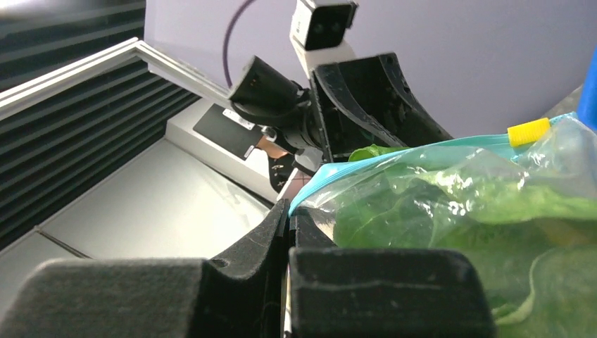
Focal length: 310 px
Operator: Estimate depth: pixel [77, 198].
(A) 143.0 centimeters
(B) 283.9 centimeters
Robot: B
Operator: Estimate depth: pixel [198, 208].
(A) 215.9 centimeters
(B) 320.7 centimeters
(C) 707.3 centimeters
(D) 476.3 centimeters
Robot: B
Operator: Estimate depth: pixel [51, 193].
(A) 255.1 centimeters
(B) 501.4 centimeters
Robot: A
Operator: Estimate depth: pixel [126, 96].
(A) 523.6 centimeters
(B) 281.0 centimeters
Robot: B
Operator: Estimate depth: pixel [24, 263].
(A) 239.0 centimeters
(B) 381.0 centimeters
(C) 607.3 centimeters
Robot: A
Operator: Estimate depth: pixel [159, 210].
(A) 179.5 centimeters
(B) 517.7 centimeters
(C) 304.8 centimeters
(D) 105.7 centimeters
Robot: C
